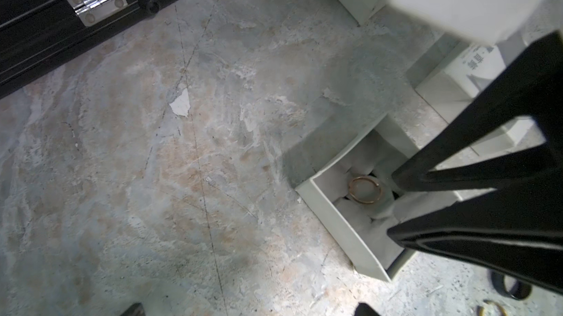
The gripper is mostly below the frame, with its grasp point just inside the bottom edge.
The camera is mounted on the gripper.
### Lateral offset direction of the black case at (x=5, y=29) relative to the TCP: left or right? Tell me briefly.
Pretty sure it's left.

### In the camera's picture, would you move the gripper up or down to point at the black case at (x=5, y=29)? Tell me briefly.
Move the hand up.

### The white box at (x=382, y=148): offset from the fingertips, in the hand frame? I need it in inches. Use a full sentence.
It's 3.7 inches to the right, 1.3 inches up and 3.6 inches forward.

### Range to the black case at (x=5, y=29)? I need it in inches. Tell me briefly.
It's roughly 5.3 inches from the lens.

